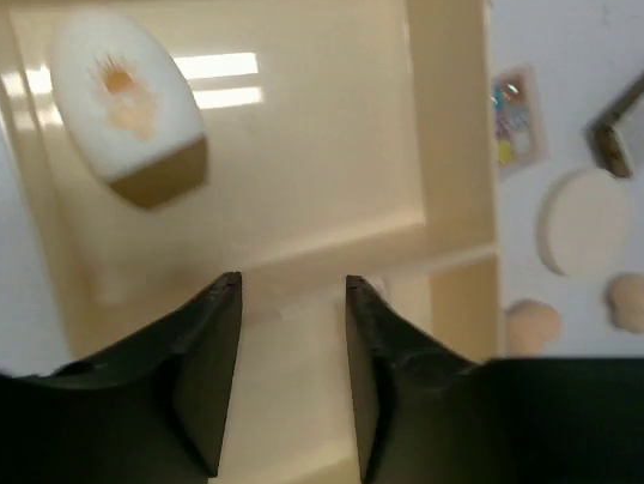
Explaining to a person looking back at the camera: is the peach egg-shaped sponge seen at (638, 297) on their right or left relative to the white egg-shaped bottle seen at (131, 113)?

left

To push the peach egg-shaped sponge off the nearer of the photo's left and right edges, which side of it do I poke, left or right?

left

If someone said the white egg-shaped bottle seen at (131, 113) is nearer the camera than the peach egg-shaped sponge, would they be right or wrong?

right

In a list sorted by increasing x-coordinate, would an object exactly at the image centre come before or after the white egg-shaped bottle seen at (131, 113)?

after

If a horizontal line sweeps up the photo from its bottom edge, which would it touch first, the peach egg-shaped sponge or the white egg-shaped bottle seen at (131, 113)?

the peach egg-shaped sponge

